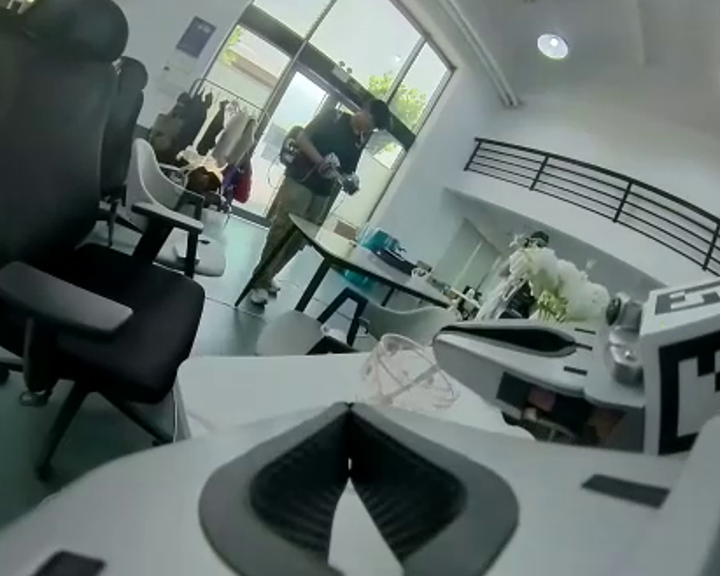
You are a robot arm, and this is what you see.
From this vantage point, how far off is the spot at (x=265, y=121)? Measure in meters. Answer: approx. 3.101 meters
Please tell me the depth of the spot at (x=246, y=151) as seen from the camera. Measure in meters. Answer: approx. 2.812 meters
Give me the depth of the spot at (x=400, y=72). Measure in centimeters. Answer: approx. 368.9 centimeters
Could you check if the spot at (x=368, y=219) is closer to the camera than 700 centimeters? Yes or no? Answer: yes
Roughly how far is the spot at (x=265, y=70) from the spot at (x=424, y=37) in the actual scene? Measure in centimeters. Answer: approx. 297.1 centimeters
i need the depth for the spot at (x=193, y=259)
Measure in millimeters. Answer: approx. 867 millimeters
